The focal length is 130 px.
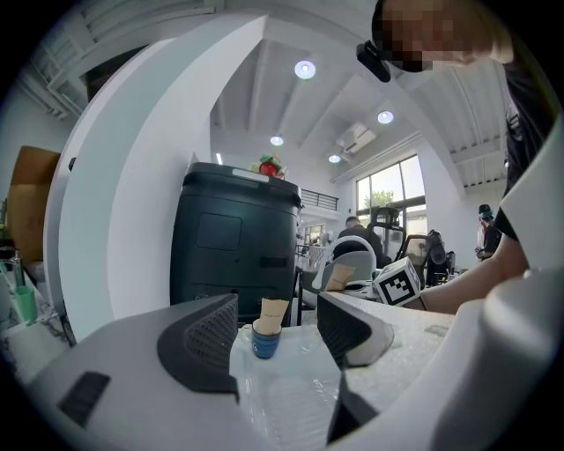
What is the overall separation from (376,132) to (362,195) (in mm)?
2948

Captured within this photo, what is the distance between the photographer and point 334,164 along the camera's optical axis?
6556 millimetres

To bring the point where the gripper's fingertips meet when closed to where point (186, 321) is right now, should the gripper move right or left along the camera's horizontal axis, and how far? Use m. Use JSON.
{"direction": "left", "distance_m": 0.049}

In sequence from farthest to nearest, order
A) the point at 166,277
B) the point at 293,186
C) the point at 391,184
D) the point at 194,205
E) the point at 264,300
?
the point at 391,184
the point at 293,186
the point at 194,205
the point at 166,277
the point at 264,300

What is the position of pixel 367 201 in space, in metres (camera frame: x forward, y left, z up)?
(5.574, -4.073, 1.116)

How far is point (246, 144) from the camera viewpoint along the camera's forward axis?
549.7 cm

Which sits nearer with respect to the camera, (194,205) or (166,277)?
(166,277)

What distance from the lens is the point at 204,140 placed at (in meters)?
2.23

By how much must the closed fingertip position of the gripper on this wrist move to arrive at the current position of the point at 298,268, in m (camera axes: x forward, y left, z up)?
(0.744, -0.104, -0.235)

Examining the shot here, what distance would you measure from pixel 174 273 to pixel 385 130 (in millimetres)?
6599

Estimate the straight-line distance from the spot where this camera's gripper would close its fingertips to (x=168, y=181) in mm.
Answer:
388

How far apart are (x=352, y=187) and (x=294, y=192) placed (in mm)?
6968

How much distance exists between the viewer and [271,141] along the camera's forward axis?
17.576 ft

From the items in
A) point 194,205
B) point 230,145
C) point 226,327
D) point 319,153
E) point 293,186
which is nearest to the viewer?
point 226,327

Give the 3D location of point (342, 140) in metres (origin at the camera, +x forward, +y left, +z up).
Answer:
(4.763, -2.566, 3.563)

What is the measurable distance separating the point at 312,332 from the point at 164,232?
0.49m

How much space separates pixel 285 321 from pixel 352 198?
698.2 centimetres

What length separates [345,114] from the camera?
363.5 cm

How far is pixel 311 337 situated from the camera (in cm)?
30.7

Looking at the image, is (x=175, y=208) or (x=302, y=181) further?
(x=302, y=181)

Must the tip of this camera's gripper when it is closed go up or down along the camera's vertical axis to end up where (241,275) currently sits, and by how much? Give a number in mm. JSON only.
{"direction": "down", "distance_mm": 131}

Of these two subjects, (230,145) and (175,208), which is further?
(230,145)

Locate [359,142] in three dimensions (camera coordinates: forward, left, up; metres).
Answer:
(4.508, -3.203, 3.418)

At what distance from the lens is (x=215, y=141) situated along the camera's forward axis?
5.16 meters

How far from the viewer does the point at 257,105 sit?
395.0cm

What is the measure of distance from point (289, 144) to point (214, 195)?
657.8 centimetres

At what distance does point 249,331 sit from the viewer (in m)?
0.31
